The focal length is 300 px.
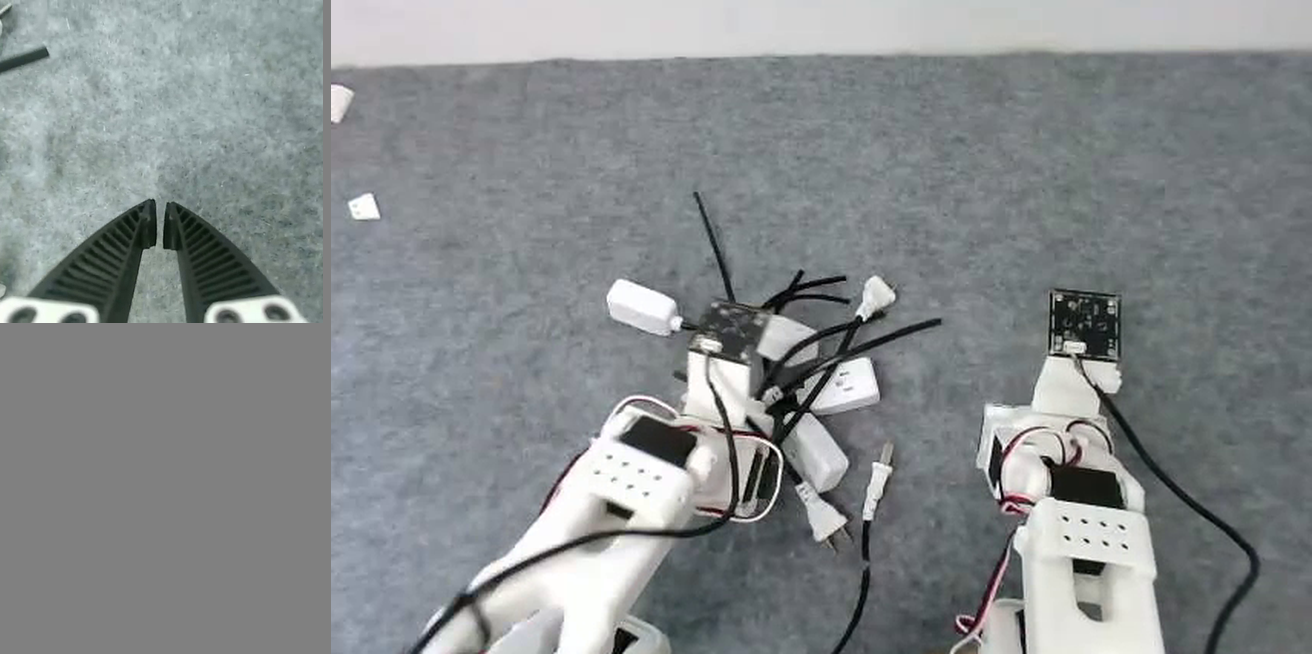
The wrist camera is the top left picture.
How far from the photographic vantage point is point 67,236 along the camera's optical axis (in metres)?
0.16

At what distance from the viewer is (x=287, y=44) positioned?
16.7 centimetres

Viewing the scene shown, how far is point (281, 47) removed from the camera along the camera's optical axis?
16.8cm

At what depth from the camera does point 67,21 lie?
0.589ft

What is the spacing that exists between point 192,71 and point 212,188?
6.7 centimetres

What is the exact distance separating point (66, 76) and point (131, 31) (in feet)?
0.15

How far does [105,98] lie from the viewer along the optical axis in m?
0.17

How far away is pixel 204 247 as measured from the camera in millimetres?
101

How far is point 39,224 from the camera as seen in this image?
6.50 inches

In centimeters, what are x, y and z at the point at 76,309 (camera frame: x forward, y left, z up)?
(7.3, 2.0, -3.5)

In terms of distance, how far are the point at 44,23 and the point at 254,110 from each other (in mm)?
130

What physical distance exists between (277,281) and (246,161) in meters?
0.06

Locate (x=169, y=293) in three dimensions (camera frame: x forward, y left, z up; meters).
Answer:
(0.152, -0.004, -0.065)

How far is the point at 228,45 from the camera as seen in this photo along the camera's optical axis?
0.559 feet

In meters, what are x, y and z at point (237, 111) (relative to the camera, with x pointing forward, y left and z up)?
(0.165, -0.041, 0.027)

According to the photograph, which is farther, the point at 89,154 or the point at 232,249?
the point at 89,154

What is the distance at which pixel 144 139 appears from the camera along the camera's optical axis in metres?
0.17

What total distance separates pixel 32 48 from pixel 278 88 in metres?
0.14

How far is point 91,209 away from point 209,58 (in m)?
0.10

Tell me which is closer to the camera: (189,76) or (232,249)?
(232,249)
